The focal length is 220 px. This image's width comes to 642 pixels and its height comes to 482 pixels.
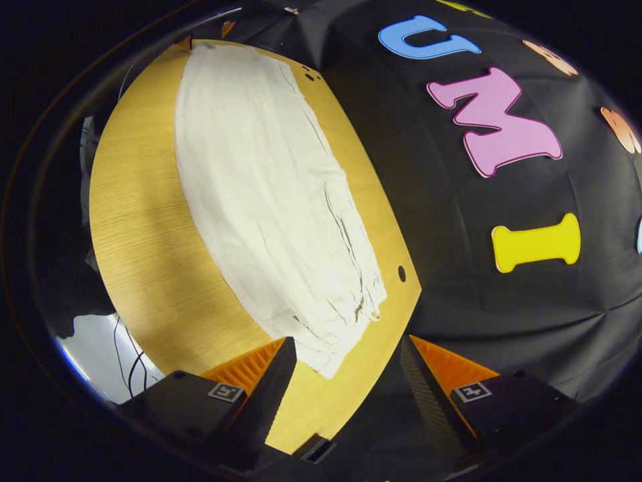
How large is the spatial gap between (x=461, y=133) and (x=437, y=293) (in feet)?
2.133

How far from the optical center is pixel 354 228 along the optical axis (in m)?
0.486

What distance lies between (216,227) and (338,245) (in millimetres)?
245

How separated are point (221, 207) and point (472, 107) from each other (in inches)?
28.01

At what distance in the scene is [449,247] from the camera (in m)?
0.621

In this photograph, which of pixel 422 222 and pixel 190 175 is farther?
pixel 422 222

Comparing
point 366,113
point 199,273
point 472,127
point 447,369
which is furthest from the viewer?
point 366,113

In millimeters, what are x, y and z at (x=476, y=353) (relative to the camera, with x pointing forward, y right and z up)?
(505, 531, -452)

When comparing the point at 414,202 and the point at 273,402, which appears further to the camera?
the point at 414,202

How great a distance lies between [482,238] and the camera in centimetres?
54.0

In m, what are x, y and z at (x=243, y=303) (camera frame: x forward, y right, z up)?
(0.250, -0.100, -0.088)

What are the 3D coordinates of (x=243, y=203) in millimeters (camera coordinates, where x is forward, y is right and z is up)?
(283, -110, 60)

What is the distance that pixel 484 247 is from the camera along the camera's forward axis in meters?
0.543

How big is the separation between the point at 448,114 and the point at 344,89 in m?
0.381

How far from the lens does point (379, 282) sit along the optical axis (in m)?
0.487

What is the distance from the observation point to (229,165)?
10.82 inches

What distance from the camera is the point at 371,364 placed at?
1.255ft

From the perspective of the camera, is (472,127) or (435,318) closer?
(472,127)

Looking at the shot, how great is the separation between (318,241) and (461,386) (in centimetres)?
33.9

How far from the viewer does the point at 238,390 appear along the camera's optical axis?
6.6cm

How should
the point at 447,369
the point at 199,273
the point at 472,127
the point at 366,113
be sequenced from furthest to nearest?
the point at 366,113 > the point at 472,127 > the point at 199,273 > the point at 447,369

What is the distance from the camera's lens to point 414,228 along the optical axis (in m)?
0.678

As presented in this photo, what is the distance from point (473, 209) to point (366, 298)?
458 mm
